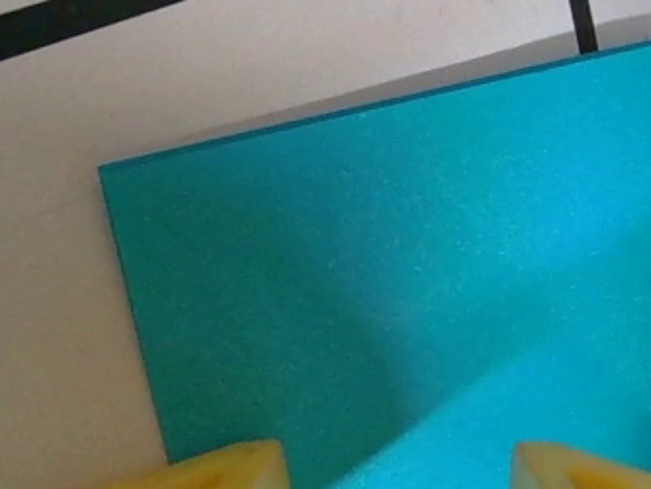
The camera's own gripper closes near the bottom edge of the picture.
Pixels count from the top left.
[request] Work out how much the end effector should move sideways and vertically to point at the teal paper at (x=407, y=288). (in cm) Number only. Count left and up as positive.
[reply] (-0.2, +1.8)
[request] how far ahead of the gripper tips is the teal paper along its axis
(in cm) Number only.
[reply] 1.4
